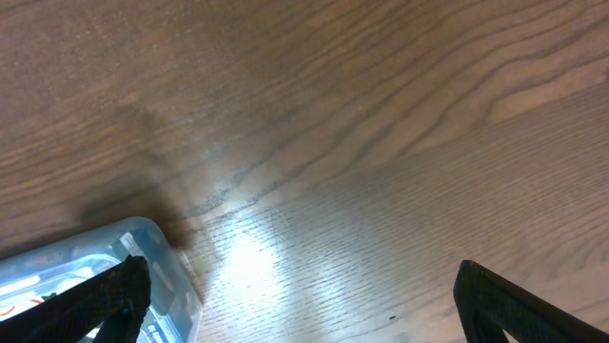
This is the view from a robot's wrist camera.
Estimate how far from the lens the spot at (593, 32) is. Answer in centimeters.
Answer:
Approx. 23.6 cm
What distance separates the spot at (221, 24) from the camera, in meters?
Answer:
Approx. 0.214 m
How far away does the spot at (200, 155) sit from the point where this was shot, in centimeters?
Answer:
Approx. 23.9 cm
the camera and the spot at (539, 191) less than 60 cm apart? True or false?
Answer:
True
